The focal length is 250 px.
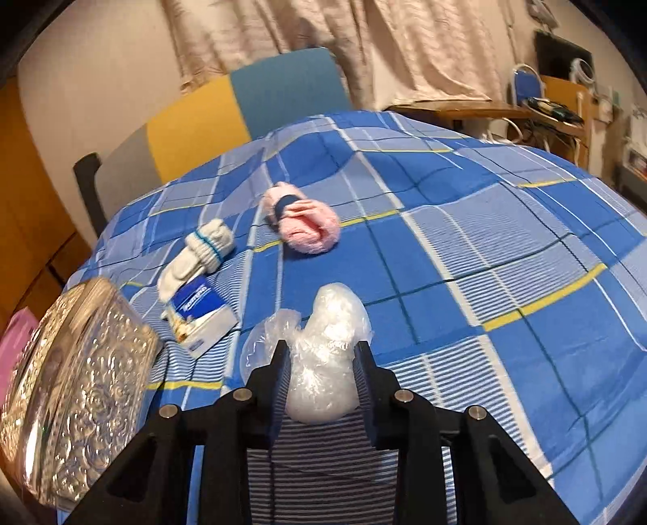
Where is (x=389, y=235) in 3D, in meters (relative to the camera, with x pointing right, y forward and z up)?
(0.063, 0.224, 0.044)

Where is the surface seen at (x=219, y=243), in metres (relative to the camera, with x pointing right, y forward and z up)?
(-0.108, 0.247, 0.041)

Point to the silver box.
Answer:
(77, 364)

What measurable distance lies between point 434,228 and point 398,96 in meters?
0.919

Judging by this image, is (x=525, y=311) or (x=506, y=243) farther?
(x=506, y=243)

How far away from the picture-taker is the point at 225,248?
0.255 metres

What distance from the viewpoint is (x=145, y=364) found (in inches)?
5.82

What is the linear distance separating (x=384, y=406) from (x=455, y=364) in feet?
0.247

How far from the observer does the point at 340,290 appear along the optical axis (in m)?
0.139

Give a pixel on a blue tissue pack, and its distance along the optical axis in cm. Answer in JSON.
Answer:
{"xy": [202, 315], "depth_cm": 17.5}

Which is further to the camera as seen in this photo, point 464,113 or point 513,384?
point 464,113

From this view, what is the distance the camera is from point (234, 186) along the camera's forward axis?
51.9 centimetres

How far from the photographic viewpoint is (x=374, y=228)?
0.237 m

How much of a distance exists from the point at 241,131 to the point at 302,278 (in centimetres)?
75.1

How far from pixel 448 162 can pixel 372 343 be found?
0.301m

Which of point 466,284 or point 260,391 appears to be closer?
point 260,391

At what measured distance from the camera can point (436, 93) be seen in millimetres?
752

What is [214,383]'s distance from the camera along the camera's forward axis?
156 millimetres

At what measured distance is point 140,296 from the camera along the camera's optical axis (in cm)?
25.9

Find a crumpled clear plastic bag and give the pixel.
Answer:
[328,343]

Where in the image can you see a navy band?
[286,202]
